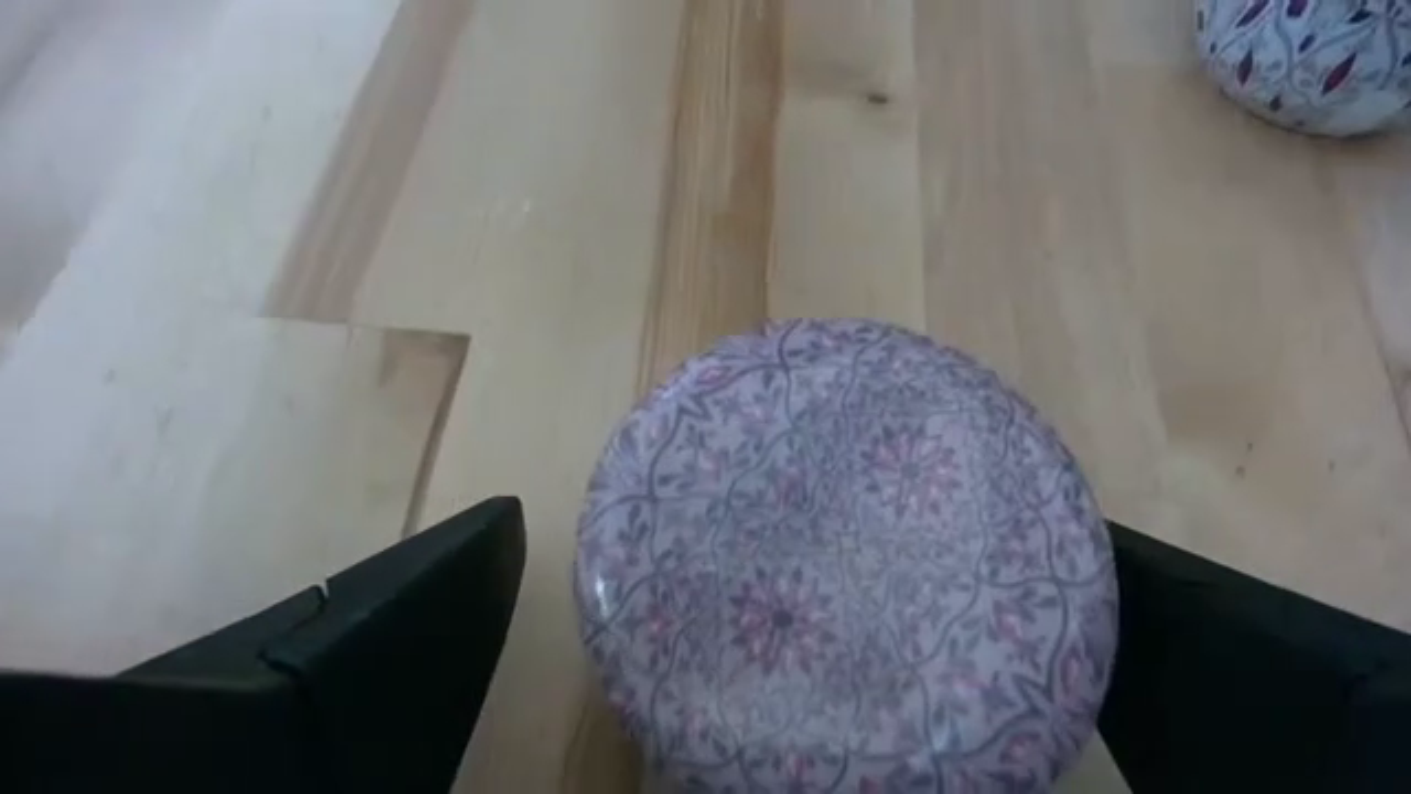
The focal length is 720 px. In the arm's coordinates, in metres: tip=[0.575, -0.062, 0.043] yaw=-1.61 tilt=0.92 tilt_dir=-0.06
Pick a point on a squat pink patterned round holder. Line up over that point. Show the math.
Squat pink patterned round holder: at (849, 563)
Where the gripper would land: (777, 529)
Offset right in the picture ~ 0.004 m
Offset up in the picture ~ -0.016 m
Picture right, in the arm's axes = (cos(yaw), sin(yaw)) = (cos(-1.61), sin(-1.61)) = (-0.039, -0.999)
Picture up, in the arm's axes = (-sin(yaw), cos(yaw)) = (0.999, -0.039)
Move = offset right * picture right + offset up * picture up = 0.004 * (-0.039, -0.999) + (-0.016) * (0.999, -0.039) = (-0.016, -0.003) m
Goal = tip + move = (0.575, -0.062) + (-0.016, -0.003) = (0.559, -0.065) m
Distance to move = sqrt((-0.016)**2 + (-0.003)**2) = 0.016 m
Lined up before moving (within 0.02 m)? 0.016 < 0.02, so yes
